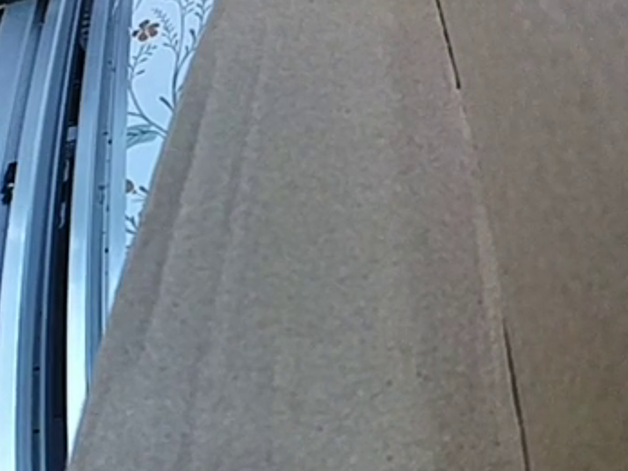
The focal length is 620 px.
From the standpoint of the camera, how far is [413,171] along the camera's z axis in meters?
0.09

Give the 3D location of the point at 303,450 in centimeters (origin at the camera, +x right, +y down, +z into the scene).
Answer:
(-0.1, 2.3, 6.3)

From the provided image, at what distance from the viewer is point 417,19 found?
12.0cm

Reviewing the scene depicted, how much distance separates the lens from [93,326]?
21.3cm

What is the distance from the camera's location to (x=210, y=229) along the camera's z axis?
0.269 ft

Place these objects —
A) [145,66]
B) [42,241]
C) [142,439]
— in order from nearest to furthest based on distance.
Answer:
[142,439] < [42,241] < [145,66]

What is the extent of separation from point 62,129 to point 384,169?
217 millimetres

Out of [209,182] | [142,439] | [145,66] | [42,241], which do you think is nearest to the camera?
[142,439]

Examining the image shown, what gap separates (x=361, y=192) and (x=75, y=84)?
23.6cm

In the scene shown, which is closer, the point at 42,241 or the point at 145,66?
the point at 42,241

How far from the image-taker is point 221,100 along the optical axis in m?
0.10

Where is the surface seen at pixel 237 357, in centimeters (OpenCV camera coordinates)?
(-0.9, 1.4, 7.0)

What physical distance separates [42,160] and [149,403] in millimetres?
220

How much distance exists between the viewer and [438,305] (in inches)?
2.99

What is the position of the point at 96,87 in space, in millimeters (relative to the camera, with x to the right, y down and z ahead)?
(-101, -70, 272)

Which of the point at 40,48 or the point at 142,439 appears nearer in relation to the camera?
the point at 142,439

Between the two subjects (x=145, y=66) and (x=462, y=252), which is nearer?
(x=462, y=252)

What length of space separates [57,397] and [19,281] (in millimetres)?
49

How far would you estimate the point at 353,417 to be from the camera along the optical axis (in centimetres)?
6.6

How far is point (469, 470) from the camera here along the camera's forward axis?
6.3 cm

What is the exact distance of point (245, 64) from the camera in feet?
0.35

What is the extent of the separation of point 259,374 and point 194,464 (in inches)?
0.51
